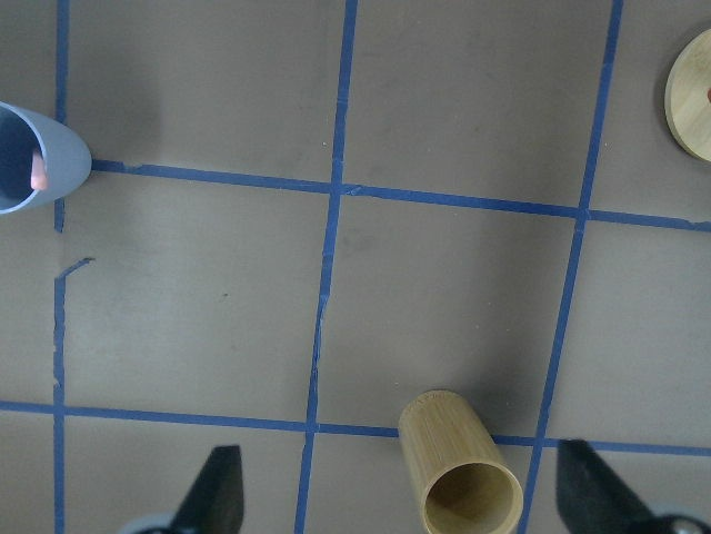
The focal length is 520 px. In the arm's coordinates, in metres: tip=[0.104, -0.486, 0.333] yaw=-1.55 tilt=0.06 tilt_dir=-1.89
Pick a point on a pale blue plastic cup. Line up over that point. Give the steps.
Pale blue plastic cup: pixel (70, 156)
Going straight down, the gripper lands at: (350, 282)
Offset right in the picture ≈ -0.219 m
Offset up in the picture ≈ 0.117 m
Picture right, in the arm's axes = (cos(yaw), sin(yaw)) = (cos(-1.55), sin(-1.55)) = (0.021, -1.000)
Picture up, in the arm's axes = (-sin(yaw), cos(yaw)) = (1.000, 0.021)
Move = offset right × picture right + offset up × picture up = -0.219 × (0.021, -1.000) + 0.117 × (1.000, 0.021) = (0.112, 0.221) m
Goal = tip + move = (0.104, -0.486) + (0.112, 0.221) = (0.216, -0.265) m
Length of the move = √(0.112² + 0.221²) = 0.248 m
Lined up before the move (within 0.02 m)? 0.248 ≥ 0.02, so no
